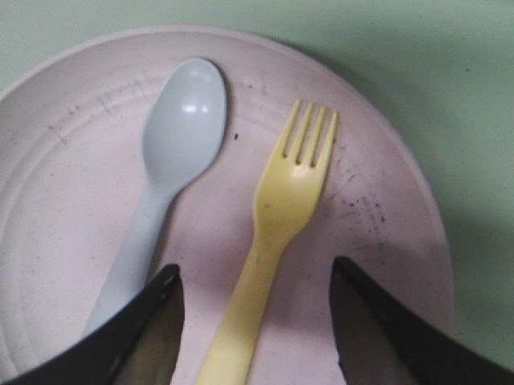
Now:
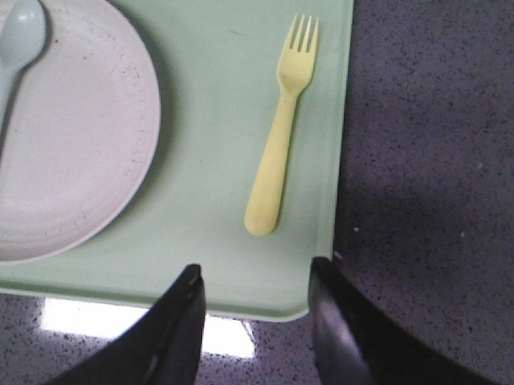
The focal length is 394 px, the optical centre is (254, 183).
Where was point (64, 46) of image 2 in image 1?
[249, 147]
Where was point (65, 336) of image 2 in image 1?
out of view
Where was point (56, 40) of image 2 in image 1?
[236, 135]
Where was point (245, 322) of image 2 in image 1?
out of view
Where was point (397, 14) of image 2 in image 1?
out of view
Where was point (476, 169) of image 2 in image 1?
out of view
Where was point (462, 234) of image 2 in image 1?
out of view
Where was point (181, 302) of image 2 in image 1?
on the gripper
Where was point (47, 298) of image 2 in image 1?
out of view
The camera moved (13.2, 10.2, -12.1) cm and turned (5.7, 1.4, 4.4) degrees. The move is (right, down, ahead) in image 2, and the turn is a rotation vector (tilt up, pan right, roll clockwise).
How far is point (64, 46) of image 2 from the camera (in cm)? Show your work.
Same point in image 1: (249, 147)
Lens distortion: small
Corrected for the turn = (249, 147) rotated by (-5.7, -1.4, -4.4) degrees = (238, 187)
Disparity in x = 238 − 64 = 174 px
Pixels from centre = 238 − 254 = -16 px
Depth = (focal length × move right − pixels from centre × move ahead) / disparity = (394 × 13.2 − (-16) × (-12.1)) / 174 = (5200.8 − 193.6) / 174 = 5007.2 / 174 = 28.8 cm
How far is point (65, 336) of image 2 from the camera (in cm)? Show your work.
Same point in image 1: out of view, so can't triangulate
Estimated depth ≈ 27.1 cm
